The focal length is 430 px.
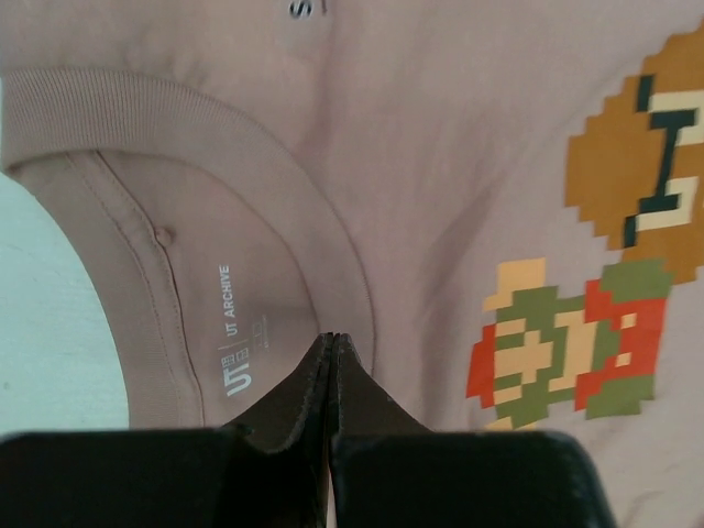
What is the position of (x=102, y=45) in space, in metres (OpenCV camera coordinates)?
(-0.077, -0.067, 0.127)

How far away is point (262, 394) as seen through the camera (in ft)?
0.564

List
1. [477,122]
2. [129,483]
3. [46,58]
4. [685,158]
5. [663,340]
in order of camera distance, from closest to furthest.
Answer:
[129,483] < [46,58] < [477,122] < [685,158] < [663,340]

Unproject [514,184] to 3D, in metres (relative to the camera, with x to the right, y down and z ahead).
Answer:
(0.061, -0.033, 0.167)

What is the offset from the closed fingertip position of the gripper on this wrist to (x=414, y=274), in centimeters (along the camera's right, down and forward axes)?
(3.0, -2.2, 2.1)

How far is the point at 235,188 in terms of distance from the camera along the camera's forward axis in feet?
0.483

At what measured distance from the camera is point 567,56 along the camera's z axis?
0.515 feet

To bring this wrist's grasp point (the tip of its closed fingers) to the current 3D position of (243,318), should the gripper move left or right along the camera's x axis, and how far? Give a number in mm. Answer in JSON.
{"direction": "left", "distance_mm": 35}

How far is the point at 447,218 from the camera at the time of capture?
165 millimetres

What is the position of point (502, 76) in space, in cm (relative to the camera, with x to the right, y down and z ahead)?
(5.2, -6.9, 15.4)

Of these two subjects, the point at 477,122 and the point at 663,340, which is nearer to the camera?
the point at 477,122

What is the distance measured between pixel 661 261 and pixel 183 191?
202 mm

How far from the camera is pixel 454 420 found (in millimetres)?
194

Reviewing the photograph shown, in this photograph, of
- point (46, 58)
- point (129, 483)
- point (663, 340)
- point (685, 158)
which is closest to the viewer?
point (129, 483)

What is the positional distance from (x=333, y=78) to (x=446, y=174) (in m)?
0.053

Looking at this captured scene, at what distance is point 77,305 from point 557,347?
0.195m

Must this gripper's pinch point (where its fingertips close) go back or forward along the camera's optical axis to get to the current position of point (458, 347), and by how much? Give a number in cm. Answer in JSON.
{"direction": "forward", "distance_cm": 3.5}

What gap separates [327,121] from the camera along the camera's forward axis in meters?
0.148

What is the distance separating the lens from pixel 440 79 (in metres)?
0.151

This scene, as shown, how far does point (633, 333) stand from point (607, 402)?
0.037 m

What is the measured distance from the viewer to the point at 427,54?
14.8 centimetres

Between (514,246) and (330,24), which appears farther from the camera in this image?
(514,246)

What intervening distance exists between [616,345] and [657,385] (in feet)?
0.126

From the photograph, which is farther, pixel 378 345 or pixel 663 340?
pixel 663 340

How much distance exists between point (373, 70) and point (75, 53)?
92mm

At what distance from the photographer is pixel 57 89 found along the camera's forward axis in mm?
126

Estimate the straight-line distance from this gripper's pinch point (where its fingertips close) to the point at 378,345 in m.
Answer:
0.033
